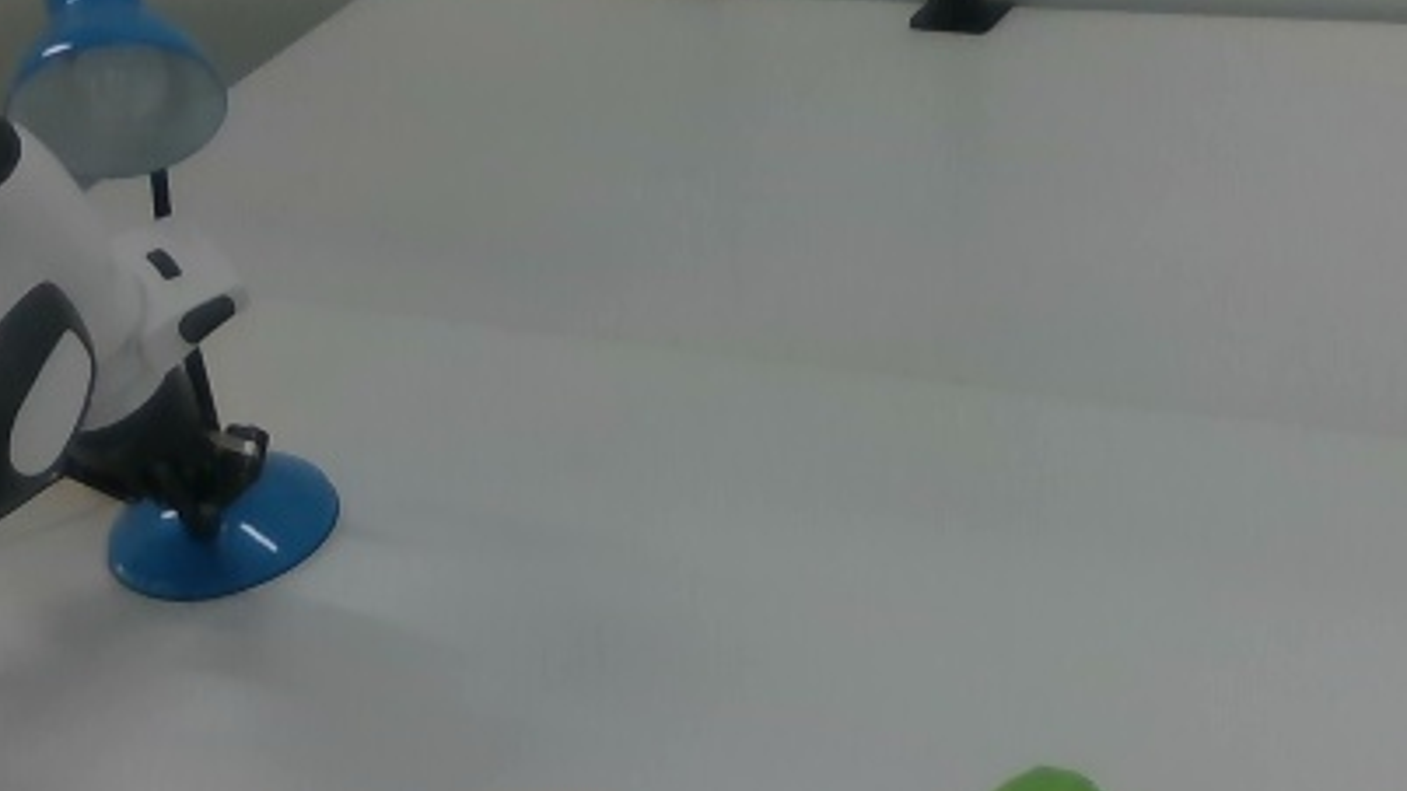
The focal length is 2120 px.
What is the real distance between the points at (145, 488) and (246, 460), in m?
0.07
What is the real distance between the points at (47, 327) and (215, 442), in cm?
20.9
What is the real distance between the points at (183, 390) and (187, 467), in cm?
6.1
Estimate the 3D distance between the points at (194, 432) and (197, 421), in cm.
0.6
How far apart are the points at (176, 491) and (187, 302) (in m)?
0.15
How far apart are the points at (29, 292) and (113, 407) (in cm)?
11.7
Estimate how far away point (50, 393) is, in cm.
97.0
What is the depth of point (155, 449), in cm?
112.6
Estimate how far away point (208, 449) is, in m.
1.16
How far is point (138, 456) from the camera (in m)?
1.12
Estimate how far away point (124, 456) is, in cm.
111.9
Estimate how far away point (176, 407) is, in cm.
112.5
